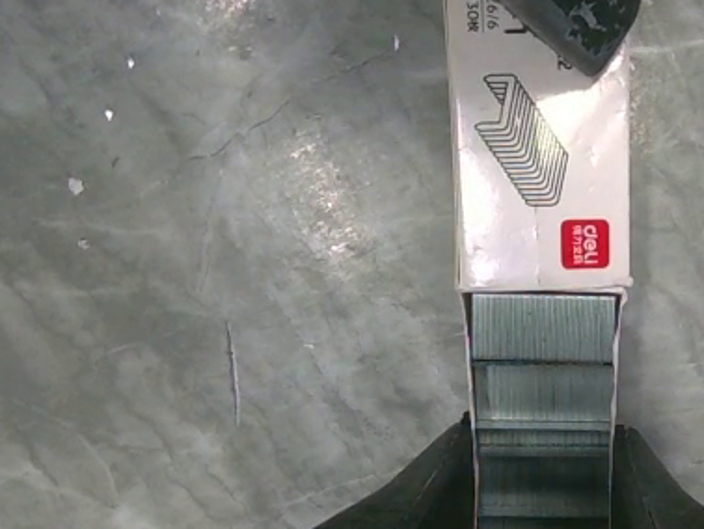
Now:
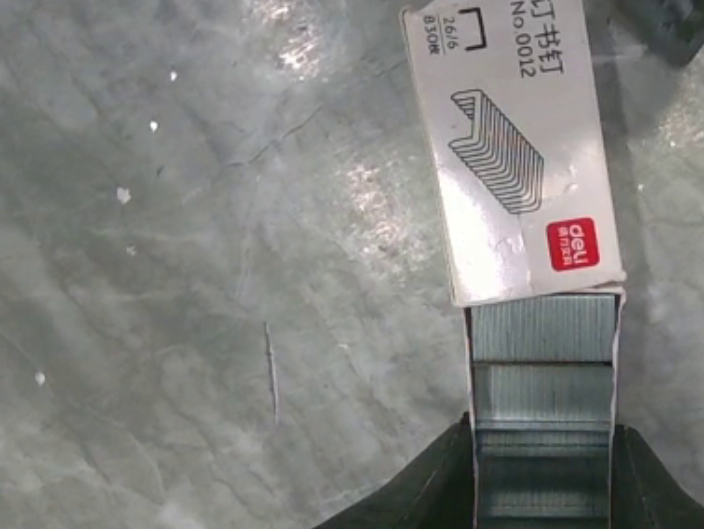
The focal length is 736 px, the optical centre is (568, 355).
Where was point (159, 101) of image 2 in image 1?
[115, 89]
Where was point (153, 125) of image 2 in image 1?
[109, 114]
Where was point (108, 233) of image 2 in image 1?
[59, 226]
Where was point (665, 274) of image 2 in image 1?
[636, 279]
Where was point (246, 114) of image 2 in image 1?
[209, 106]
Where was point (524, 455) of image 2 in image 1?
moved
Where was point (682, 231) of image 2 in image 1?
[653, 237]
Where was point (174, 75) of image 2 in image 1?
[131, 62]
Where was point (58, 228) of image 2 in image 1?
[3, 218]
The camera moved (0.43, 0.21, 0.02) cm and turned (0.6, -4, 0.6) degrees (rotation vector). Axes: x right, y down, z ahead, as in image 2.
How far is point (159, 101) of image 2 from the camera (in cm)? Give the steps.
Match in image 1: (115, 89)
Lens distortion: small
Corrected for the turn = (115, 89) rotated by (-0.6, 4, -0.6) degrees = (182, 112)
Disparity in x = 182 - 159 = 23 px
Pixels from centre = 182 - 568 = -386 px
Depth = (focal length * move right - pixels from centre * move ahead) / disparity = (736 * 0.43 - (-386) * 0.02) / 23 = (316.48 - (-7.72)) / 23 = 324.2 / 23 = 14.1 cm
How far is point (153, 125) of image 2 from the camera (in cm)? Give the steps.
Match in image 1: (109, 114)
Lens distortion: too large to triangulate
Estimated depth ~ 14.5 cm
